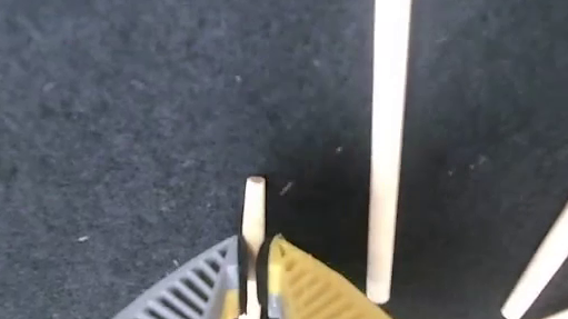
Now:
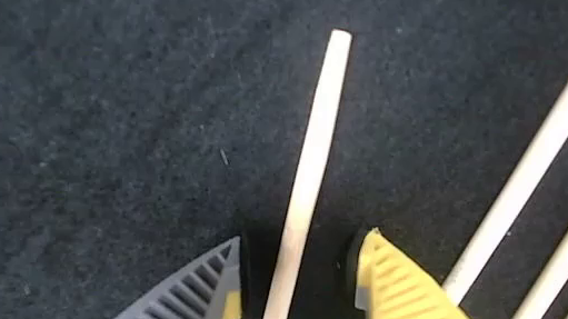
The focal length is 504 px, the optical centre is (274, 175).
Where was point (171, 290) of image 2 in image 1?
on the gripper
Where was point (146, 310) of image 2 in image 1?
on the gripper
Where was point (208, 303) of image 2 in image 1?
on the gripper
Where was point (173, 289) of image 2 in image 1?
on the gripper
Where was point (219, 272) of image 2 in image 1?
on the gripper
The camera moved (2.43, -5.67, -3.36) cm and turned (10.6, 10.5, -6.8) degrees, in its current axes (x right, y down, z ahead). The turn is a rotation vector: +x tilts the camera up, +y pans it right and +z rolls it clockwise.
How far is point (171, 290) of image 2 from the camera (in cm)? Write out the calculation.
Match in image 1: it moves with the camera, so can't triangulate
Estimated depth ≈ 10.4 cm
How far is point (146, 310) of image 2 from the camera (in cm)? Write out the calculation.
Match in image 1: it moves with the camera, so can't triangulate
Estimated depth ≈ 9.8 cm
